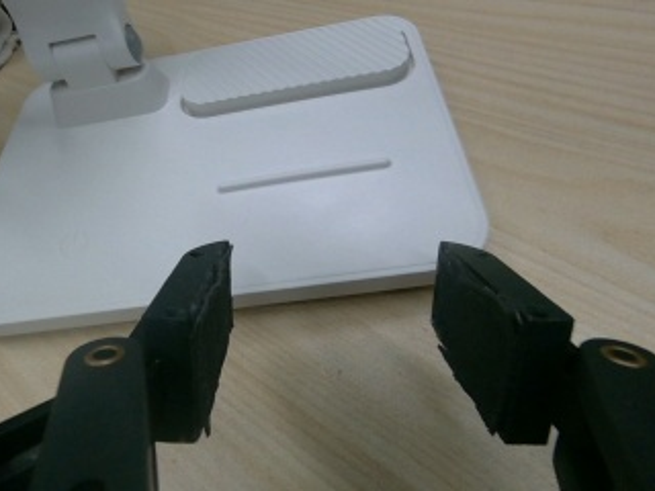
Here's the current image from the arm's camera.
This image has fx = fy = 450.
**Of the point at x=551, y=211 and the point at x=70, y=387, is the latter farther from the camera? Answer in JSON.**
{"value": false}

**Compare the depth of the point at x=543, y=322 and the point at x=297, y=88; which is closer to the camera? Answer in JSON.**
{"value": "point at x=543, y=322"}

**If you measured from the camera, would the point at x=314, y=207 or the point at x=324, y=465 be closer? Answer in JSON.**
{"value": "point at x=324, y=465"}

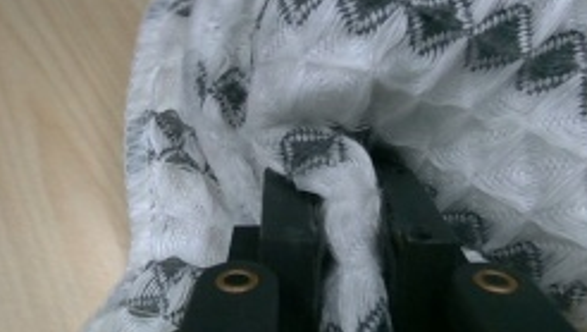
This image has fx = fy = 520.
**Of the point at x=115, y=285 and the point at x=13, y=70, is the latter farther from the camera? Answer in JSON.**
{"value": true}

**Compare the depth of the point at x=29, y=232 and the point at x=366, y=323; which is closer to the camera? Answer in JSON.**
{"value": "point at x=366, y=323"}

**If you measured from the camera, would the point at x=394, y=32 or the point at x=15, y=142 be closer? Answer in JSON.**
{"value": "point at x=394, y=32"}

